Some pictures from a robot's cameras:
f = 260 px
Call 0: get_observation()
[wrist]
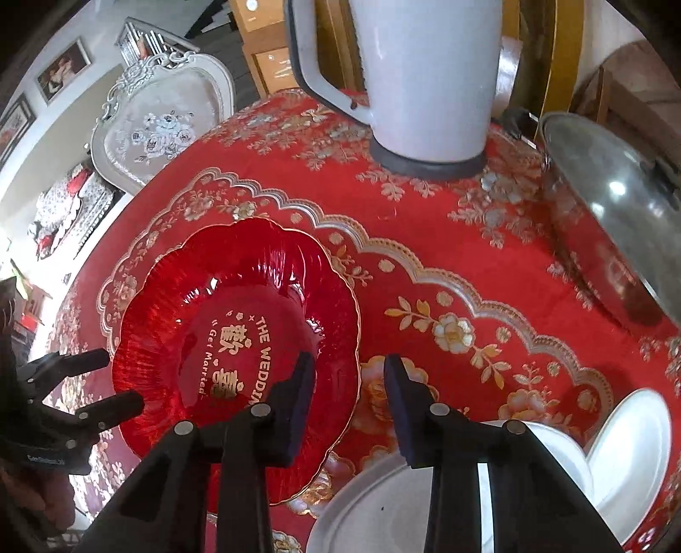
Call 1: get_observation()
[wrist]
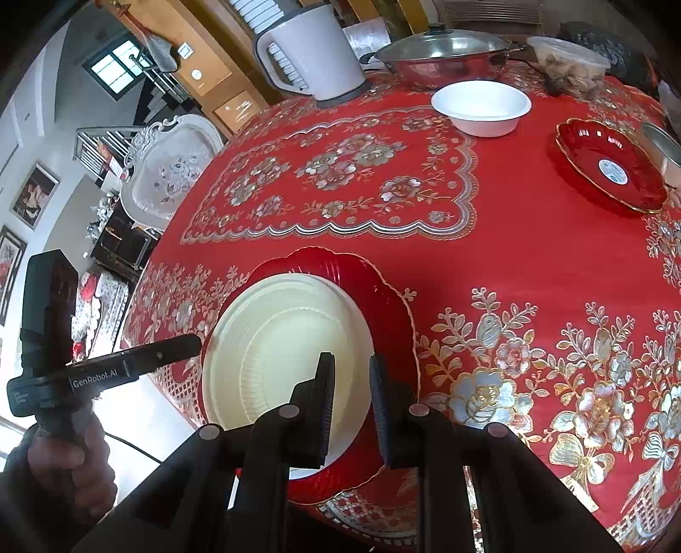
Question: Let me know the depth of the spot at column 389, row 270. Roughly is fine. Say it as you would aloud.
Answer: Two hundred thirty-six millimetres

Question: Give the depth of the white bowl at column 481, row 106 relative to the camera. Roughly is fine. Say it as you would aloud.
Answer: Two hundred sixty-eight millimetres

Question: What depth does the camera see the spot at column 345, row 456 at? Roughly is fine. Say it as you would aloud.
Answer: One hundred thirty-four millimetres

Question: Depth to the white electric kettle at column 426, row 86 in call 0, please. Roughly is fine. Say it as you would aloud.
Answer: One hundred sixty millimetres

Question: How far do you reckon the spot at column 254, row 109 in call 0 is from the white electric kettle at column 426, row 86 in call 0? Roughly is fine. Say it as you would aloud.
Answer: Four hundred twenty-nine millimetres

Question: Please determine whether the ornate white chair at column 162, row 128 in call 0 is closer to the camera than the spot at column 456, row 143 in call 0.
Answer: No

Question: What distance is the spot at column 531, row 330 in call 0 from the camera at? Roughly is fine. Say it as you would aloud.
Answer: One hundred fifty-eight millimetres

